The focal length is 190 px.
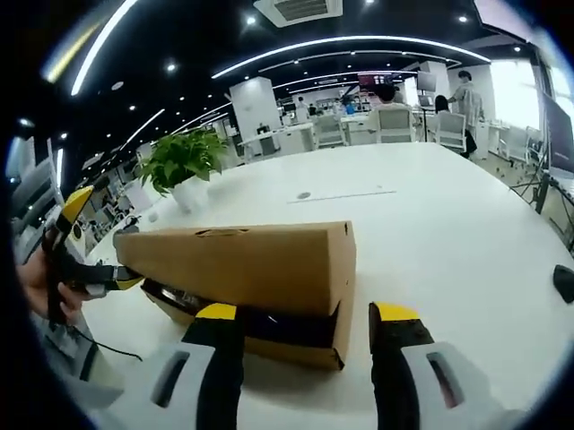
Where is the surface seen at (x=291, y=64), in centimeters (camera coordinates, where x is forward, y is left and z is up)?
(396.8, 27.1, 432.5)

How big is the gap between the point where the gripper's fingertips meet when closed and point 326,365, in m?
0.087

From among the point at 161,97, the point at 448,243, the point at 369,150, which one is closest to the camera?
the point at 448,243

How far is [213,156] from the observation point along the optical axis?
636mm

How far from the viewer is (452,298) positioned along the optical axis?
0.173 m

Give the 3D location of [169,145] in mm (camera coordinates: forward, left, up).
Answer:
(510, 464, 257)

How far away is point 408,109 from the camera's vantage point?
5.125 feet

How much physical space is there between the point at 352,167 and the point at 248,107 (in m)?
5.350

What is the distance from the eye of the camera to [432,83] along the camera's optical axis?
208.5 centimetres

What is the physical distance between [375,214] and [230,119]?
6.303m

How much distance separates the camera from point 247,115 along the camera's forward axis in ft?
15.709

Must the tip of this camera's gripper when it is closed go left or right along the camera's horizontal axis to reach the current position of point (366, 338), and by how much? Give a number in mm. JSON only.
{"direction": "right", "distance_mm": 63}

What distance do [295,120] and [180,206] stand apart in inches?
211.14

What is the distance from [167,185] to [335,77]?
7.034 meters

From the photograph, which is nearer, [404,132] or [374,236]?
[374,236]

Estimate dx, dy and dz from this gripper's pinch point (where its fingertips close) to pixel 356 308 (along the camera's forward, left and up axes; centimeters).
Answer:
(8.6, -5.8, -5.9)

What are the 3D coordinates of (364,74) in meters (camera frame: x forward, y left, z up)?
(2.367, -1.059, 2.422)

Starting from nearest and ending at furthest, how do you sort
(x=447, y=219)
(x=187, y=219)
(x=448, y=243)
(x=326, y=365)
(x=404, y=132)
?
(x=326, y=365) → (x=448, y=243) → (x=447, y=219) → (x=187, y=219) → (x=404, y=132)

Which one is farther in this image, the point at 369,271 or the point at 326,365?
the point at 369,271

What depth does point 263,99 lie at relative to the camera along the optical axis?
463.0cm

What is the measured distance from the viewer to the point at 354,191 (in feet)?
1.608

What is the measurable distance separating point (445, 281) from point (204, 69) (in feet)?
15.173

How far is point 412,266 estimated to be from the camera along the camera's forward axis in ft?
0.801

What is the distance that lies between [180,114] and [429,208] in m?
6.945

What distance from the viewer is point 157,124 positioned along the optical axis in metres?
4.403

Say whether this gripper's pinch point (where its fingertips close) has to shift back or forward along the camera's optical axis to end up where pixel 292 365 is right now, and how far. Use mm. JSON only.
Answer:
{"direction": "forward", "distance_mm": 38}

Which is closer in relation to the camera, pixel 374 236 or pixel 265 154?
pixel 374 236
